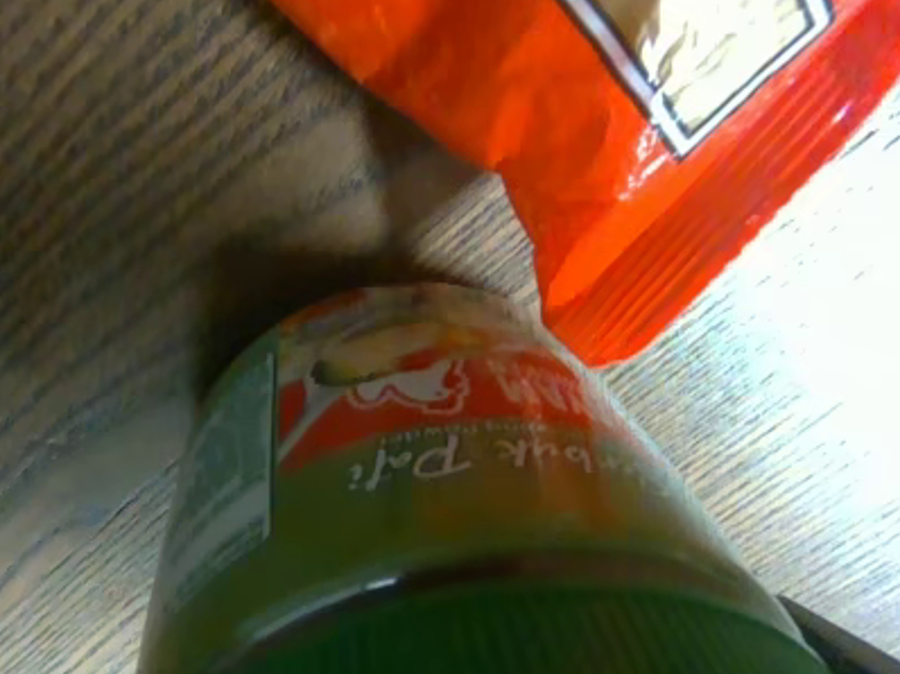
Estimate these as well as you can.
**Question:** Which way should a virtual pan shift the view, left or right, so that the orange pasta bag at (654, 87) drifts toward the centre?
**Answer:** right

**Question:** To remove the part of the orange pasta bag at (654, 87) from the shot by discarding one half, left or right, which half goes?
**Answer:** right

